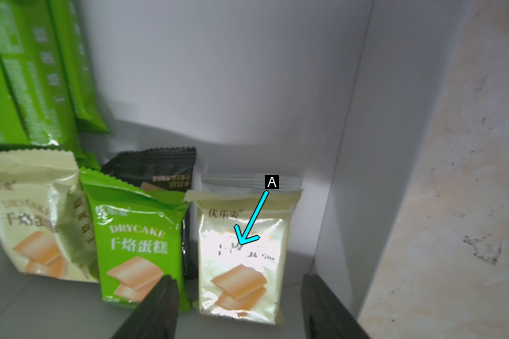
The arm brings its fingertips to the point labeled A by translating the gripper 0.0 inches left, 0.1 inches up and 0.5 inches forward.
